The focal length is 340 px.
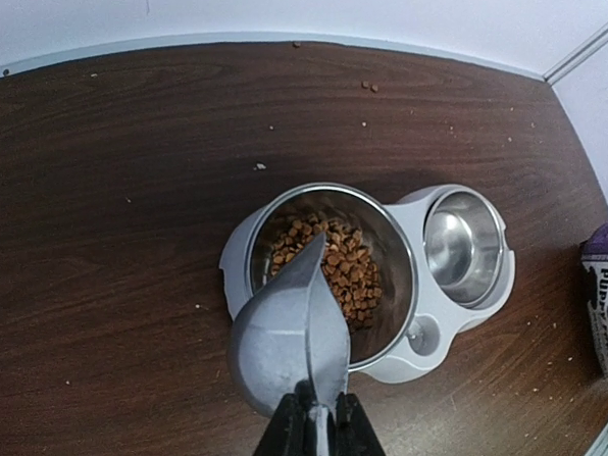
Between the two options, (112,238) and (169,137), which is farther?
(169,137)

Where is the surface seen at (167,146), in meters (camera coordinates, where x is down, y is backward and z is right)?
(-0.077, -0.302, -0.129)

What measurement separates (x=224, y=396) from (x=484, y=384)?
27.8 cm

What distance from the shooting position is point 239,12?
0.35 meters

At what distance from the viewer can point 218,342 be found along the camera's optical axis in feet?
0.86

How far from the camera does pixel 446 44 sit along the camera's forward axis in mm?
499

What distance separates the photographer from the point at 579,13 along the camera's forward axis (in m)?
0.44

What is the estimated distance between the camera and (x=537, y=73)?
0.63 meters

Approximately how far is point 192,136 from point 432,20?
1.317 feet

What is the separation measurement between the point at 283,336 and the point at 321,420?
0.096ft

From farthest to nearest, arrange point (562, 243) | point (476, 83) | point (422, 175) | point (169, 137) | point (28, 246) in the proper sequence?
point (476, 83)
point (562, 243)
point (422, 175)
point (169, 137)
point (28, 246)

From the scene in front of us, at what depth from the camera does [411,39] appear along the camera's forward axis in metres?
0.47

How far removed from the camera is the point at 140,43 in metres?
0.33

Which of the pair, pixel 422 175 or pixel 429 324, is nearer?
pixel 429 324

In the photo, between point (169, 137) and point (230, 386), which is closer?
point (230, 386)

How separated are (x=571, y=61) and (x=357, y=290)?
81.4 cm

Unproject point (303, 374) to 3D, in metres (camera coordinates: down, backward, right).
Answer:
(0.042, -0.092, 0.000)

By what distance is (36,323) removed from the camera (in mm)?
217

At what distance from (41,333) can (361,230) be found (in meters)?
0.29

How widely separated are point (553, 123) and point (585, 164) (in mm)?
123

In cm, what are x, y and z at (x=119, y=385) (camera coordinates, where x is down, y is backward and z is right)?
(12.3, -22.6, -14.7)

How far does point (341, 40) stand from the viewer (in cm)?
42.6

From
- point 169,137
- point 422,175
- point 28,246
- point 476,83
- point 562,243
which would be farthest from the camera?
point 476,83
